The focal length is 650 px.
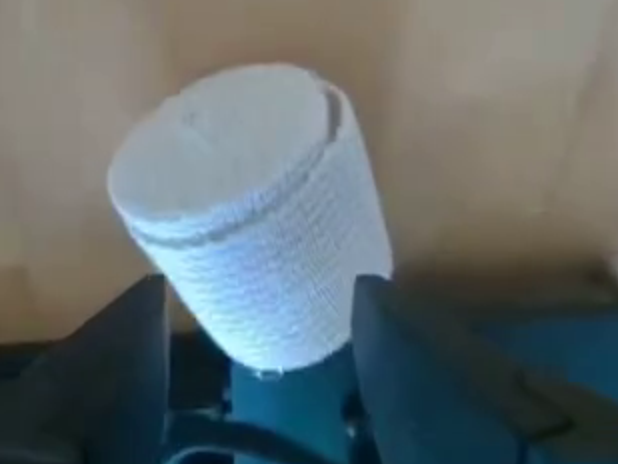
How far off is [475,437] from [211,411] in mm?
107

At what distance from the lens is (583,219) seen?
0.585 feet

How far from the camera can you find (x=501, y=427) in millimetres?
69

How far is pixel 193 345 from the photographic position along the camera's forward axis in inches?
6.93

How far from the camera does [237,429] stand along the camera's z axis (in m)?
0.158

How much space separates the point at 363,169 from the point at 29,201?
0.078m

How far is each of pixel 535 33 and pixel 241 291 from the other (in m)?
0.081

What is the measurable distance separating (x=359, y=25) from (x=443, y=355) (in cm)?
7.7

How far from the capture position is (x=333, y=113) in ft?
0.396

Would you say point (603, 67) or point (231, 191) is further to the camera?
point (603, 67)

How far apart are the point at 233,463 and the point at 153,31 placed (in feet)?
0.395

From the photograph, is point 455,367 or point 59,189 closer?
point 455,367

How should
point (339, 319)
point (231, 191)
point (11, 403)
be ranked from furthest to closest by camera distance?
point (339, 319)
point (231, 191)
point (11, 403)

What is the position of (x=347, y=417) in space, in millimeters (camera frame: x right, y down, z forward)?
(8, 46, 167)

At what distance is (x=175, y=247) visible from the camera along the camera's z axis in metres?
0.116

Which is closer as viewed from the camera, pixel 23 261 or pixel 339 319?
pixel 339 319

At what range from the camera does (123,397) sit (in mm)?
66

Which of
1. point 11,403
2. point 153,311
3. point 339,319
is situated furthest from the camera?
point 339,319

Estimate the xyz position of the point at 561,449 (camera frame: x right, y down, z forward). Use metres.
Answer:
(0.021, 0.019, 0.061)

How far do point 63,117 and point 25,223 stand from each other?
3.2cm

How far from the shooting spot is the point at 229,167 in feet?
0.382

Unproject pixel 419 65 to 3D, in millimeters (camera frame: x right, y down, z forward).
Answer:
(22, -35, 141)

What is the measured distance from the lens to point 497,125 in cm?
15.4
